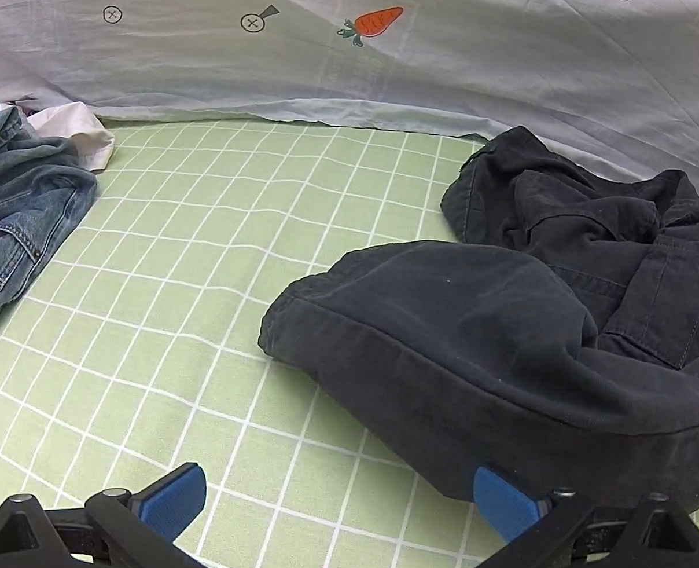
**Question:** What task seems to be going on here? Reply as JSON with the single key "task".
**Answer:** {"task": "handling clothes"}

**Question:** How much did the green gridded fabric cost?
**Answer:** The photo can't show what the green gridded fabric cost, so I can't tell.

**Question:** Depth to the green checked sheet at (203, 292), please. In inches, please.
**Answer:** 13.0 inches

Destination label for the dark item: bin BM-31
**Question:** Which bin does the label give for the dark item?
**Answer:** The label gives bin BM-31 for the dark item.

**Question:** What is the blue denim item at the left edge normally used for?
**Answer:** Wearing as clothing

